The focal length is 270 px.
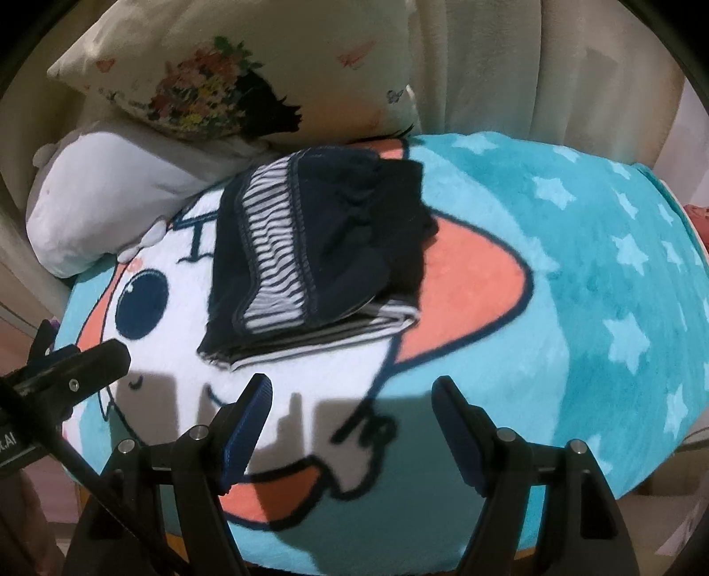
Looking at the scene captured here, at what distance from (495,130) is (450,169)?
0.475 ft

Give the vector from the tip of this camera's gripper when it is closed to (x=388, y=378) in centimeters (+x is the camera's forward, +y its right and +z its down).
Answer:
(3.1, 2.2, 0.8)

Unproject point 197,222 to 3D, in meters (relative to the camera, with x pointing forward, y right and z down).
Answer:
(0.265, -0.174, -0.095)

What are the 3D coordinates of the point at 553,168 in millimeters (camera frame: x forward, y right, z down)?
(223, 239, -162)

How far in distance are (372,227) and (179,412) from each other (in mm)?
197

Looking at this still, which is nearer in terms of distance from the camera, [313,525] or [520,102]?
[313,525]

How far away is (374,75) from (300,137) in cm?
11.0

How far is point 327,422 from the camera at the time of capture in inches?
6.03

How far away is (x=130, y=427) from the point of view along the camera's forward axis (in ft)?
0.552

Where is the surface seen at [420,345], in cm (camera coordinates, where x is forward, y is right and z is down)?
(16.7, 4.4, 2.5)

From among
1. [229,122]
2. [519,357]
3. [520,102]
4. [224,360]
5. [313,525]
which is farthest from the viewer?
[520,102]

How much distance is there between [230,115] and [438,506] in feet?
1.146

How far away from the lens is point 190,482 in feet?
0.164

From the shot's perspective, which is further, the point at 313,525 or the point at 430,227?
the point at 430,227

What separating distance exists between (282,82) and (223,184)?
0.509 feet

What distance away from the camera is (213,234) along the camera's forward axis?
0.248m

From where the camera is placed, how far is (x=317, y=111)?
21.5 cm

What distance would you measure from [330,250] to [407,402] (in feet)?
0.329

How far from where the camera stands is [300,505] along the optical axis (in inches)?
5.18

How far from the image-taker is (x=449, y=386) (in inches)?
3.91

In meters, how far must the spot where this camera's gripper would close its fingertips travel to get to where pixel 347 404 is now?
0.036

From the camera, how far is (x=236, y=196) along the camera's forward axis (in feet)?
0.588

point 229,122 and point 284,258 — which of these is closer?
point 284,258

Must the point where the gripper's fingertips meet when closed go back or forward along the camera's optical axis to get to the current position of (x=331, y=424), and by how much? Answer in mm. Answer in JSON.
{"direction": "forward", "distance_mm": 23}

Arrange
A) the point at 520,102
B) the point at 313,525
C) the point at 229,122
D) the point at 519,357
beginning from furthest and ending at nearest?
the point at 520,102 > the point at 229,122 > the point at 519,357 > the point at 313,525

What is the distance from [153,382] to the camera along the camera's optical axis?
18.4cm

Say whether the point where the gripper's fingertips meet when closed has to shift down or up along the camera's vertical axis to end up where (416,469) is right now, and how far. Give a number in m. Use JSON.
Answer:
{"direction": "down", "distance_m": 0.057}
